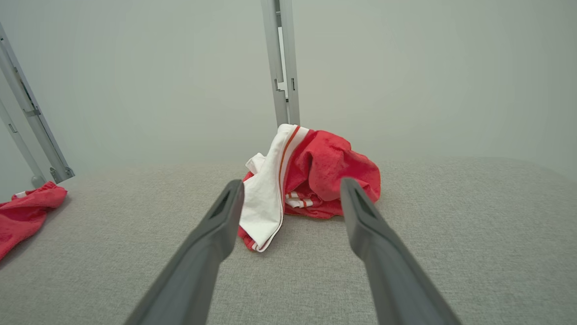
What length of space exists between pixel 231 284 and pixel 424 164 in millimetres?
400

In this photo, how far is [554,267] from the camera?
0.228 metres

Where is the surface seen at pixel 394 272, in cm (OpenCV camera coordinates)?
(2.9, 3.1, 6.7)

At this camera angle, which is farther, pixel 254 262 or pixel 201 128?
pixel 201 128

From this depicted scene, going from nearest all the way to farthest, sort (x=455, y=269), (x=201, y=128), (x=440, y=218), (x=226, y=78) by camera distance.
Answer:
(x=455, y=269)
(x=440, y=218)
(x=226, y=78)
(x=201, y=128)

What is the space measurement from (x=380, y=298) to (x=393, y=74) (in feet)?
2.387

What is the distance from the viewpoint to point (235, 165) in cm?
51.2

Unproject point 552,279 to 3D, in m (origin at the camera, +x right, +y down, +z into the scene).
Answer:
(0.246, 0.109, 0.216)

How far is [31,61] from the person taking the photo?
0.862 metres

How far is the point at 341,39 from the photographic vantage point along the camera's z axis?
2.191 feet

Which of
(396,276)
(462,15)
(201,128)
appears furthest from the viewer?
(201,128)

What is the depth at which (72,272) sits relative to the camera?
0.278 m

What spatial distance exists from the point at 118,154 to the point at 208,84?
52.3 cm

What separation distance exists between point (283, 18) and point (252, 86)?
21.1cm

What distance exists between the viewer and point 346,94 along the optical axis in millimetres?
725

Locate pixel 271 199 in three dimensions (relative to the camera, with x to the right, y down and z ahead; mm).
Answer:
(-19, 43, 278)

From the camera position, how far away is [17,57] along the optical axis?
0.864 meters

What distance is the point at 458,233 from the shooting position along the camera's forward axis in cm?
27.9

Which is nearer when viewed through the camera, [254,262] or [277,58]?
[254,262]

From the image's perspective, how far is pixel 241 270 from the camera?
0.258m

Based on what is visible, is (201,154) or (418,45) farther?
(201,154)

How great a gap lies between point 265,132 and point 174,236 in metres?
0.556

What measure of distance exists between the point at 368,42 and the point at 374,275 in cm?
71.2
